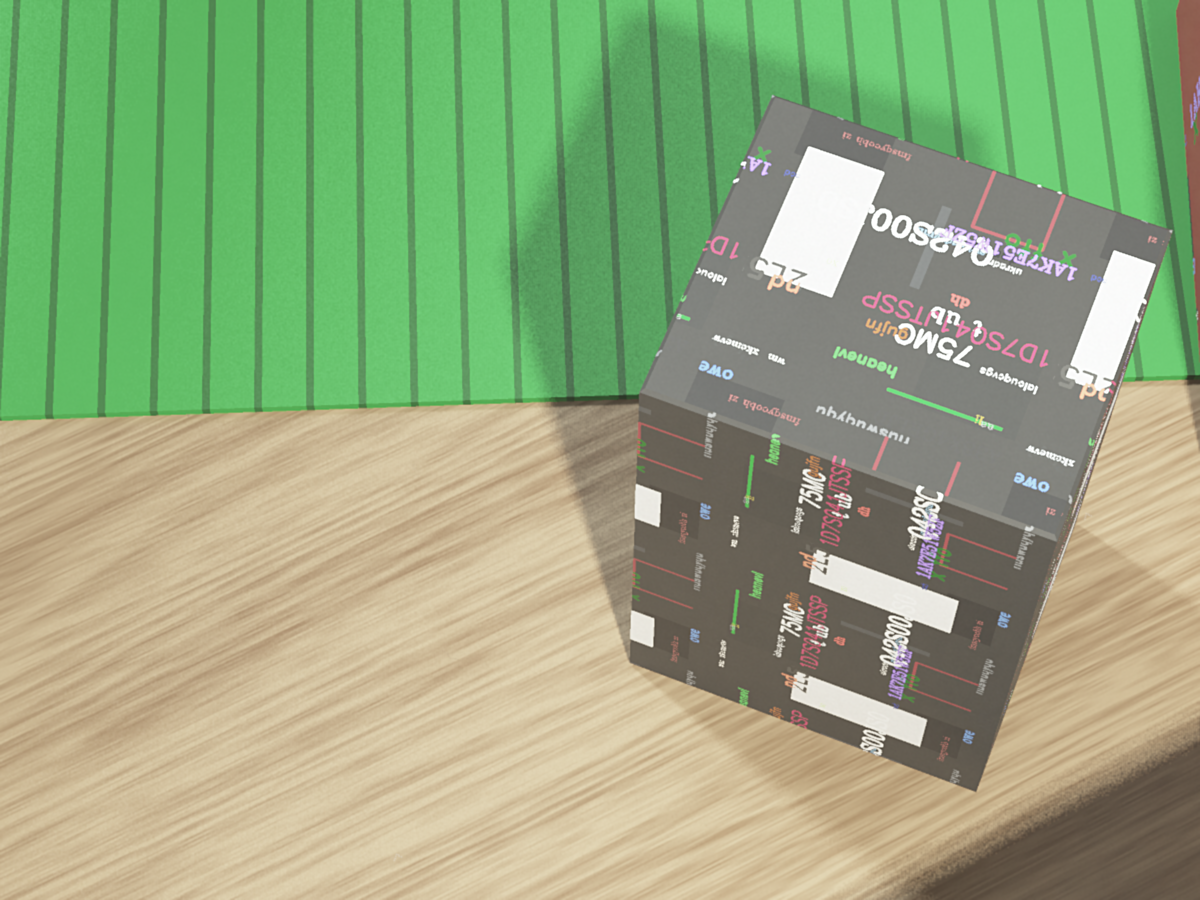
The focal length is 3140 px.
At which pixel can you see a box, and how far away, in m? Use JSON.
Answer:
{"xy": [877, 435], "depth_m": 0.561}

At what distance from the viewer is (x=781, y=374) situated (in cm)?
56.6

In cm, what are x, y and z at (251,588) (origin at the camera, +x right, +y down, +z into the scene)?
(-7.6, 3.0, 68.6)

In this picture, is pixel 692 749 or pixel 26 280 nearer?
pixel 692 749

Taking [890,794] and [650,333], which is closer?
[890,794]

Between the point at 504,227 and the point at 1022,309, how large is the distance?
0.184 metres

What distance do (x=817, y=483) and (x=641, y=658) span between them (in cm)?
11.5

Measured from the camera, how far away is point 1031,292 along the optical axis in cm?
57.4

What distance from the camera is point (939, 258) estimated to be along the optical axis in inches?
22.72

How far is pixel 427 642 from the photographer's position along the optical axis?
2.234ft

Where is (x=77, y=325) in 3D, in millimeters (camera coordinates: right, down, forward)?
(-119, -28, 713)

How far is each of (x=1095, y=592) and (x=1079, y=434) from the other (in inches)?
5.21

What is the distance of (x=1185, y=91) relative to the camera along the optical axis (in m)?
0.736

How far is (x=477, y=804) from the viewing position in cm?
66.4

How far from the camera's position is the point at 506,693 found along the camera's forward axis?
2.217 feet

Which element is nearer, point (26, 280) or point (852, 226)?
point (852, 226)

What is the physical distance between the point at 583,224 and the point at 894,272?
0.162m

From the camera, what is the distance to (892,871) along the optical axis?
65.8cm
